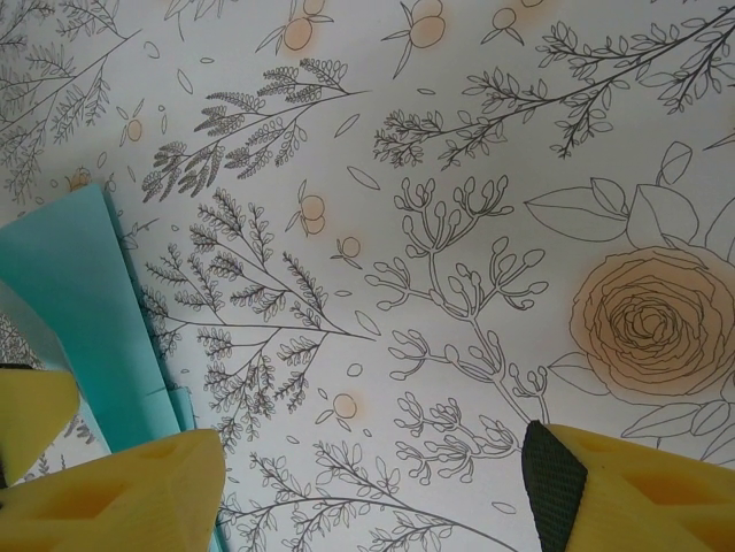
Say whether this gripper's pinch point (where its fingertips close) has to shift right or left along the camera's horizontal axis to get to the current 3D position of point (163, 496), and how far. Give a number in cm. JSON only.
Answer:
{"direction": "left", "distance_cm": 3.3}

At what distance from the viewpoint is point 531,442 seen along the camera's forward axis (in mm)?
90

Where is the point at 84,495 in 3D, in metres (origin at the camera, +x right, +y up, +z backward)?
(-0.045, -0.034, -0.069)

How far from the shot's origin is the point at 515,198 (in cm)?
12.7

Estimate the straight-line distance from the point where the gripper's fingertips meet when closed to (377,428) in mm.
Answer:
60

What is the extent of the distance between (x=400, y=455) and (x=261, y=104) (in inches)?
5.23

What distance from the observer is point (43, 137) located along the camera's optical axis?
224 mm

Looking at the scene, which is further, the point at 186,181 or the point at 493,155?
the point at 186,181

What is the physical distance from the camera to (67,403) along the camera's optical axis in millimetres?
158

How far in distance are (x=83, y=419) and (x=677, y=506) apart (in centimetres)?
25.4

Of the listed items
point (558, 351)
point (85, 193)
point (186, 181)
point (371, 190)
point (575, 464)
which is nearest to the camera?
point (575, 464)

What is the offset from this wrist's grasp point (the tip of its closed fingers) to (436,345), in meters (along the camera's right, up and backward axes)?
(0.019, 0.014, -0.046)

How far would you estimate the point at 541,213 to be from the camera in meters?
0.124

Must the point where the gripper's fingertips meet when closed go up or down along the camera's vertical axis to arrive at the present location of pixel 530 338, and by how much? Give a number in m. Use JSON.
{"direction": "up", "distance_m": 0.018}

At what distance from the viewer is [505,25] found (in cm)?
12.5

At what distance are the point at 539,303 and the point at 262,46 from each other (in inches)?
5.13

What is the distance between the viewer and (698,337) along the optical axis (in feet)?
0.359

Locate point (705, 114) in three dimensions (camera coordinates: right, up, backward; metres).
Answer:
(0.080, 0.038, -0.106)

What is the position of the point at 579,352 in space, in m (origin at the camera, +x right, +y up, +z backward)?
(0.057, -0.021, -0.122)

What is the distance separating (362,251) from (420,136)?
0.134 ft

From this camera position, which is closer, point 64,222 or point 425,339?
point 425,339

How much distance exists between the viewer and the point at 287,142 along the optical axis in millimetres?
159

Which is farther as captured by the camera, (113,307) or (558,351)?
(113,307)

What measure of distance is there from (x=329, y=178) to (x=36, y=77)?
183 millimetres

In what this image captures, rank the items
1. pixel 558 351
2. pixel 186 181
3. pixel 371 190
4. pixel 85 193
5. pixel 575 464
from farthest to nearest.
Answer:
pixel 85 193 > pixel 186 181 > pixel 371 190 > pixel 558 351 > pixel 575 464

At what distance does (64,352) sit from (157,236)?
0.226 feet

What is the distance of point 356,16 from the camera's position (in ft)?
0.473
